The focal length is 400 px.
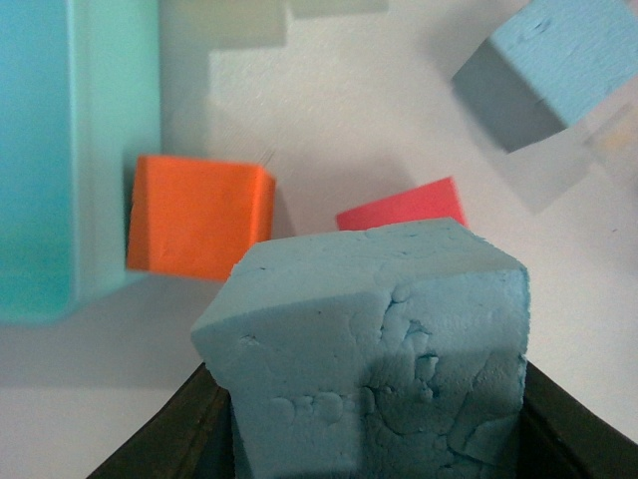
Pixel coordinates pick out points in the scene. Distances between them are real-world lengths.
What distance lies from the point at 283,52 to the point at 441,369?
248 millimetres

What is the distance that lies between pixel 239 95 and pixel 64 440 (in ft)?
0.871

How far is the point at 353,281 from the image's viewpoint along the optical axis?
7.1 centimetres

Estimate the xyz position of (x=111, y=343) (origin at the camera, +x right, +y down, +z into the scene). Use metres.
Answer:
(-0.141, 0.067, 0.269)

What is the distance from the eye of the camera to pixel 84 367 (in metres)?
0.271

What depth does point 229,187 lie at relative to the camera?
0.692ft

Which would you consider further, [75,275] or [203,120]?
[203,120]

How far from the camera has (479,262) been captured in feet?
0.228

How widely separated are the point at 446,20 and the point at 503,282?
0.818ft

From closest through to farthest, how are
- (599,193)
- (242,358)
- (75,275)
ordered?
(242,358) → (75,275) → (599,193)

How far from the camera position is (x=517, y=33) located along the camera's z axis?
0.614ft

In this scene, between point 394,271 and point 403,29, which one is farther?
point 403,29

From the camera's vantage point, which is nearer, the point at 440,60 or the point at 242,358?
the point at 242,358

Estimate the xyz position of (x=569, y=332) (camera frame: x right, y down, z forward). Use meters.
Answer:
(0.163, 0.057, 0.256)

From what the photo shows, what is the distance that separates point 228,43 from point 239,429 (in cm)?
25.8

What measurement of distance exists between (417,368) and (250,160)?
0.716ft

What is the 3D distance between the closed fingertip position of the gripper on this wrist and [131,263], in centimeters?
15.3

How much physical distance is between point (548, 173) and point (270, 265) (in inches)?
9.28

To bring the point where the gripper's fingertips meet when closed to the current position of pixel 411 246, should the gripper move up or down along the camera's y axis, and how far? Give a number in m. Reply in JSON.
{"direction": "up", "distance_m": 0.021}

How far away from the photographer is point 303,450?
0.072 metres

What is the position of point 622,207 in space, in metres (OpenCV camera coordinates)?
(0.195, -0.025, 0.253)

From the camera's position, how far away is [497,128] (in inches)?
9.59

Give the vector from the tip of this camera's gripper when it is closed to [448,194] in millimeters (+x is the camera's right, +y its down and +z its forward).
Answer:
(60, -49, 109)

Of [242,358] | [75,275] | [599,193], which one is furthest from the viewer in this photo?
[599,193]

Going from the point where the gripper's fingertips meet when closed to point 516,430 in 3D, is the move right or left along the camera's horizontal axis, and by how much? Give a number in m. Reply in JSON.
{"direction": "right", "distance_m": 0.026}

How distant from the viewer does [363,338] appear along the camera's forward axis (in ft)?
0.220

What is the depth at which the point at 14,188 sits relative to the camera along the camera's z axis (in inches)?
10.47
